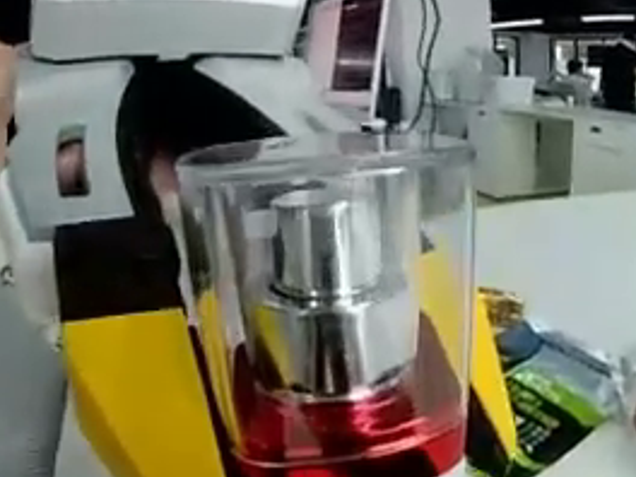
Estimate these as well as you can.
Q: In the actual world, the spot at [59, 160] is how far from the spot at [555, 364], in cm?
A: 32.3
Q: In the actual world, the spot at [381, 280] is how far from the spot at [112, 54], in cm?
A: 9.9
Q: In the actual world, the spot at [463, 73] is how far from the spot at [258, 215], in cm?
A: 445.7
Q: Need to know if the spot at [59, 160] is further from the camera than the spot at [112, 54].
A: nope
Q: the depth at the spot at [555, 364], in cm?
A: 31.5
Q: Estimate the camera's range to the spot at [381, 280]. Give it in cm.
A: 6.9
